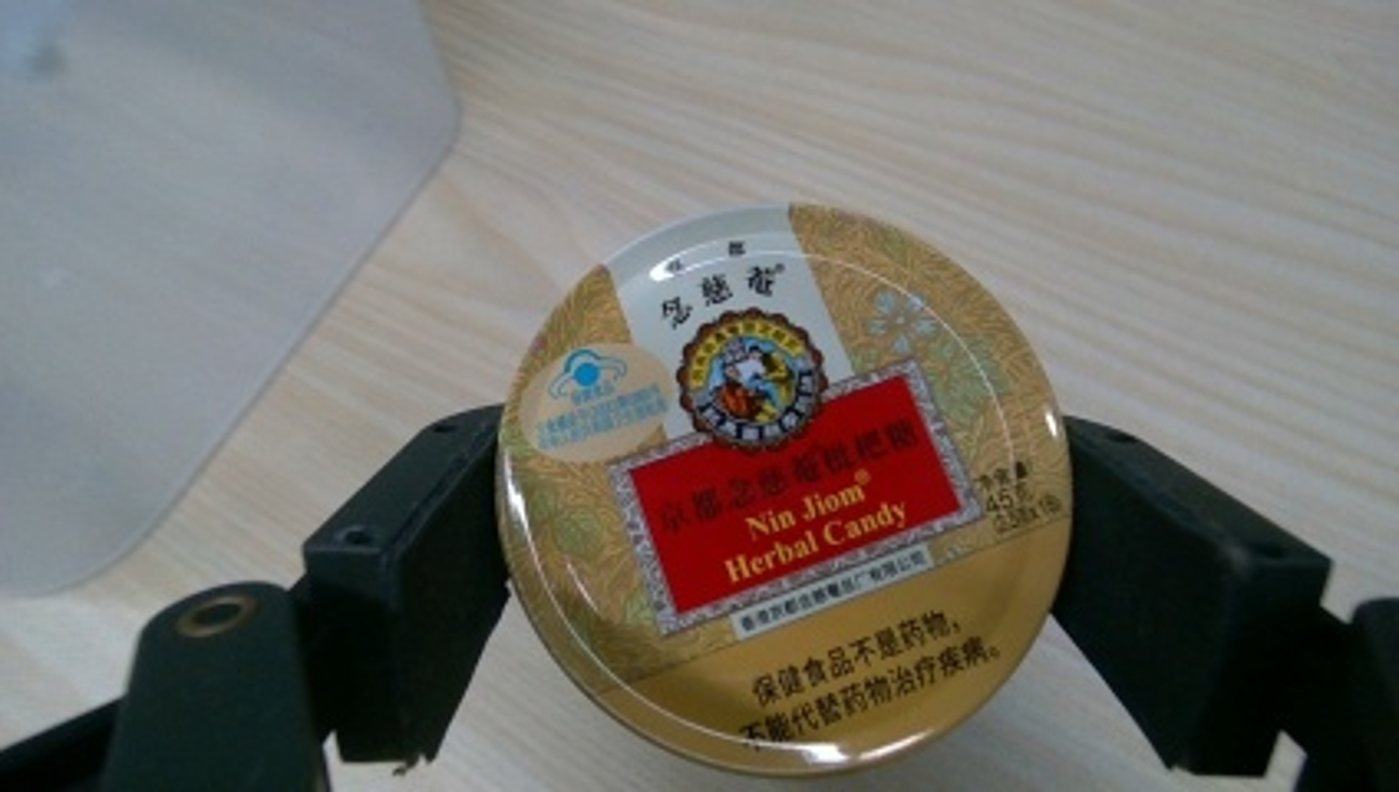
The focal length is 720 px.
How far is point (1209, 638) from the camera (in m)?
0.065
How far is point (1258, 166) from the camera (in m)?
0.201
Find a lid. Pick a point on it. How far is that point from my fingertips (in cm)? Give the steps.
Where the fingertips would meet: at (755, 438), depth ~ 11.2 cm
Lid: at (783, 447), depth ~ 8.2 cm
Ahead = object depth - fingertip depth = 8.2 - 11.2 = -3.0 cm
Right of the fingertips ~ 0.1 cm
Down from the fingertips ~ -0.1 cm
Total distance = sqrt(ahead**2 + right**2 + down**2) = sqrt((-3.0)**2 + 0.1**2 + (-0.1)**2) = 3.0 cm
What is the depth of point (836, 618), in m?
0.078
